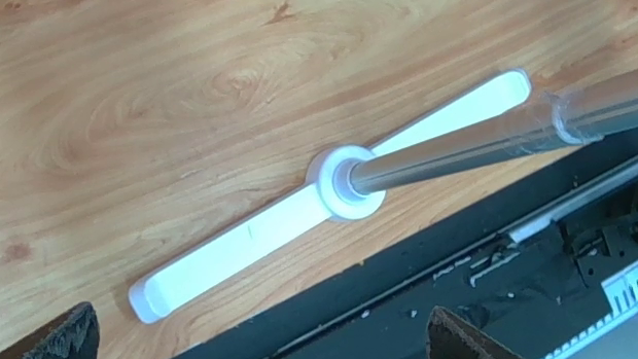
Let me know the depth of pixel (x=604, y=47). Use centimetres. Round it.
66

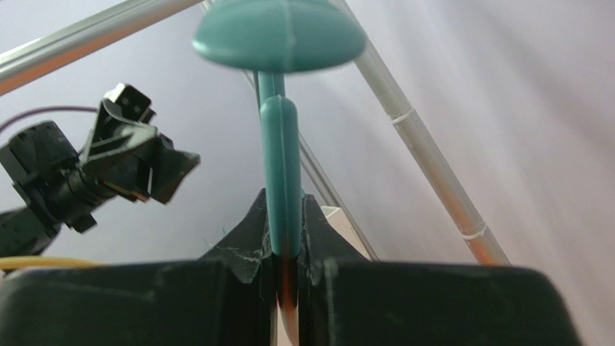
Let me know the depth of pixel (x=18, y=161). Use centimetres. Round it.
42

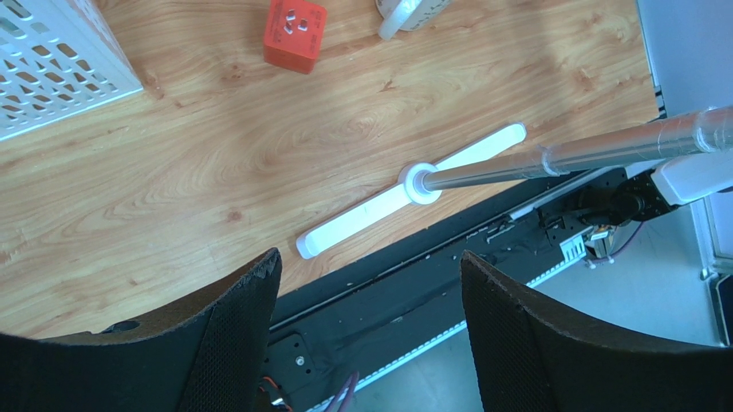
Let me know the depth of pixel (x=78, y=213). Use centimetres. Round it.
40

